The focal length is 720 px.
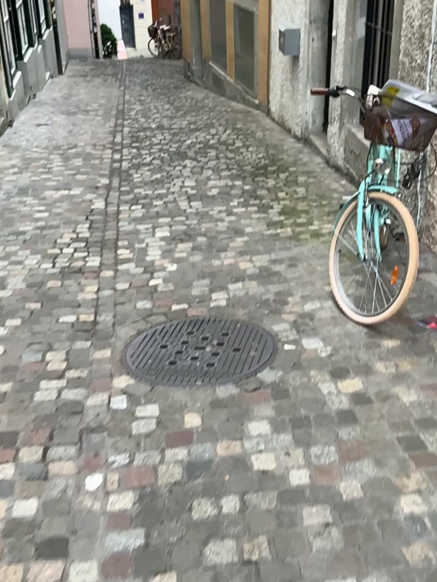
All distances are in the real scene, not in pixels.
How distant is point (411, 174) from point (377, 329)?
1.61 meters

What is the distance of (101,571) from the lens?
2112 millimetres

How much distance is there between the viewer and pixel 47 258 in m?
4.48

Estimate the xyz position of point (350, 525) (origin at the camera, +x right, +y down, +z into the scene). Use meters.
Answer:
(0.40, 0.71, 2.21)

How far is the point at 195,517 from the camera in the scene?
2.29m

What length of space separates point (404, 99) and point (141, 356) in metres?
1.69

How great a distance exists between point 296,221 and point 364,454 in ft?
8.34

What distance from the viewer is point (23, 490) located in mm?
2442

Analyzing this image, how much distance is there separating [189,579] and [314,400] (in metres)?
1.00

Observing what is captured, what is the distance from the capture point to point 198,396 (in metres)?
2.97

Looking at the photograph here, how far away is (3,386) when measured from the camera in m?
3.08

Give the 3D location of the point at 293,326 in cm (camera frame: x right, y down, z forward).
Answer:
(37, 17, 351)

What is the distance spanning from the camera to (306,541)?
7.09 feet

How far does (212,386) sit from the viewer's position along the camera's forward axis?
3.04m

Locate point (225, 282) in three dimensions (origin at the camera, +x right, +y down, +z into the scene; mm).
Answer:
(43, -50, 4062)

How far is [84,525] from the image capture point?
90.3 inches

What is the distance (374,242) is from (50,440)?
92.0 inches
